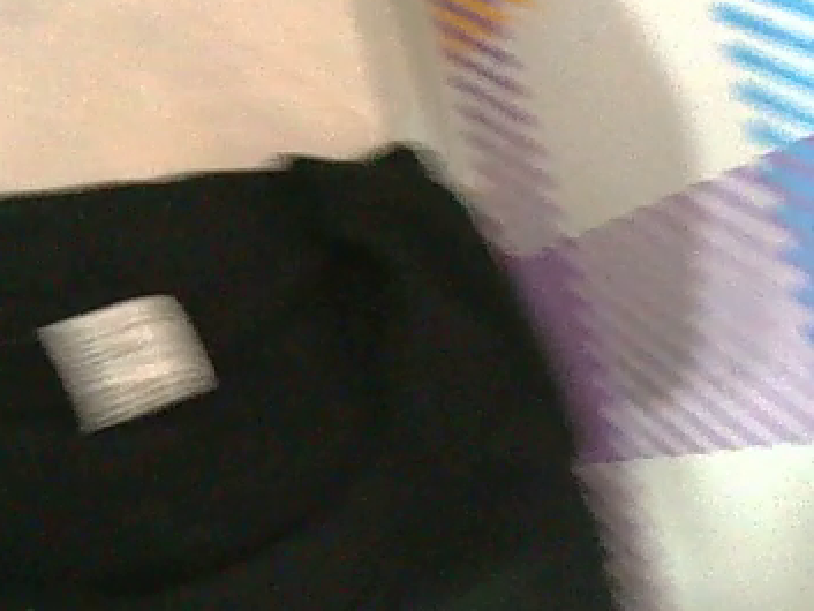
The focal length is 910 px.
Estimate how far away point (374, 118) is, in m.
0.304
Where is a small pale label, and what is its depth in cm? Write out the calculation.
Location: (130, 365)
Edge pixels: (60, 382), (196, 337)
Apparent size = √((196 − 60)² + (382 − 337)²) = 143 px
Actual size ≈ 3.8 cm
Distance = focal length × actual size ÷ apparent size = 910 × 3.8 ÷ 143 = 24.2 cm
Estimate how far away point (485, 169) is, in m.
0.373
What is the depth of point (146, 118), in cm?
27.1
